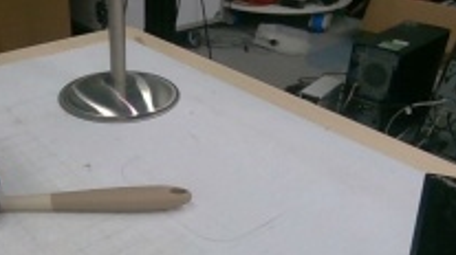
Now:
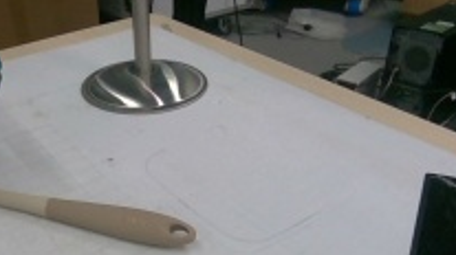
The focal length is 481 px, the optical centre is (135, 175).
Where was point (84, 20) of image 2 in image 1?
[57, 30]
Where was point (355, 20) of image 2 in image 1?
[318, 37]
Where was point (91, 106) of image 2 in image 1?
[68, 115]
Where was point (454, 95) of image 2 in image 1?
[409, 110]
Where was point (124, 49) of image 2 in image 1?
[99, 60]
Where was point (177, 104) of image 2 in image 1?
[151, 114]
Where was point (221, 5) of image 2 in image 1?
[191, 19]
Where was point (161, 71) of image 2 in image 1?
[135, 82]
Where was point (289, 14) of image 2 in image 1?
[256, 29]
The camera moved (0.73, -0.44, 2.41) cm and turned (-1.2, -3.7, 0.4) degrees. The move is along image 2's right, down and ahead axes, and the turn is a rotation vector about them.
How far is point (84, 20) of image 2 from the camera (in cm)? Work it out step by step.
Match in image 1: (57, 30)
Lens distortion: small
Corrected for the turn = (57, 30) rotated by (1.2, 3.7, -0.4) degrees = (87, 21)
Shift in x = 87 - 84 = 3 px, too small to triangulate
Estimated depth ≈ 218.3 cm
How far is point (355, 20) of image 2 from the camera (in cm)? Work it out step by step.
Match in image 1: (318, 37)
Lens distortion: small
Corrected for the turn = (318, 37) rotated by (1.2, 3.7, -0.4) degrees = (355, 21)
Shift in y = 21 - 20 = 1 px, too small to triangulate
Estimated depth ≈ 272.9 cm
